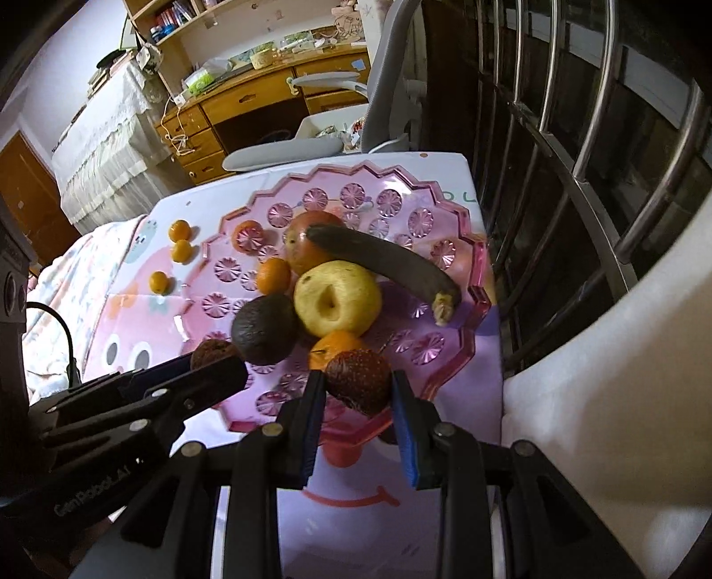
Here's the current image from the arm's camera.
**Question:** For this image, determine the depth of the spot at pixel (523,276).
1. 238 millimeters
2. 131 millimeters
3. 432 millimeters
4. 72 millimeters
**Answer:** 3

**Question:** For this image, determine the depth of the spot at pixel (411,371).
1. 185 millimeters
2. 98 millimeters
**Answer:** 1

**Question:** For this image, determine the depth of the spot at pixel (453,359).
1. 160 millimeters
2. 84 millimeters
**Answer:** 1

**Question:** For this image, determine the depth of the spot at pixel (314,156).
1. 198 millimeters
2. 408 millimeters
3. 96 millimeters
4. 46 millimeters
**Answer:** 2

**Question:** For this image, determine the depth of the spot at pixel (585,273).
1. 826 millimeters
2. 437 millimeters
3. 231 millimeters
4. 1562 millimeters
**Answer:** 3

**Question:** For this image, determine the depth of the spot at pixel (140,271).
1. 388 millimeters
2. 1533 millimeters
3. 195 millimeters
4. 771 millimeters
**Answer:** 1

